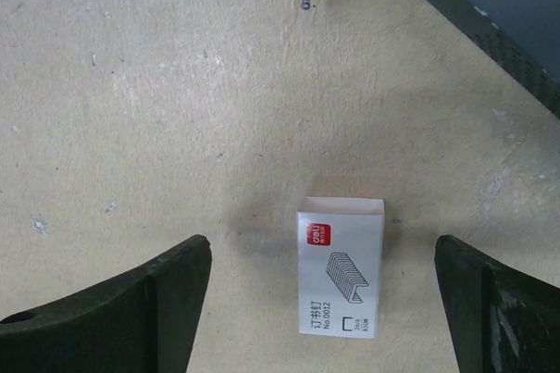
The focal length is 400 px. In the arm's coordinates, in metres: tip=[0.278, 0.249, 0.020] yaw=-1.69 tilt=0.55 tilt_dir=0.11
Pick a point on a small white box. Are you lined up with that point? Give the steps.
Small white box: at (340, 221)
Where the gripper would land: (322, 243)
Gap right in the image ≈ 0.007 m
Gap up in the image ≈ 0.012 m
Image right, in the arm's axes = (cos(yaw), sin(yaw)) = (cos(-1.69), sin(-1.69)) = (-0.119, -0.993)
Image up, in the arm's axes = (-sin(yaw), cos(yaw)) = (0.993, -0.119)
Move = gap right * image right + gap up * image up = 0.007 * (-0.119, -0.993) + 0.012 * (0.993, -0.119) = (0.011, -0.008) m
New position = tip + move = (0.278, 0.249) + (0.011, -0.008) = (0.289, 0.241) m
Length of the move = sqrt(0.011^2 + (-0.008)^2) = 0.014 m
Lined up (within 0.02 m)? 0.014 < 0.02, so yes
